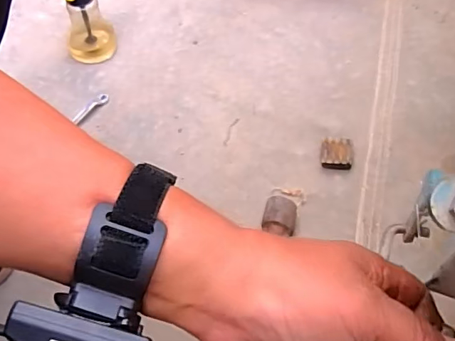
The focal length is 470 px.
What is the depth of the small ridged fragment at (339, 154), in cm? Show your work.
Opposite edges: (319, 154), (354, 154)
Real size ≈ 4.6 cm
Apparent size = 354 − 319 = 35 px
Distance = focal length × real size / apparent size = 470 × 4.6 / 35 = 61.8 cm
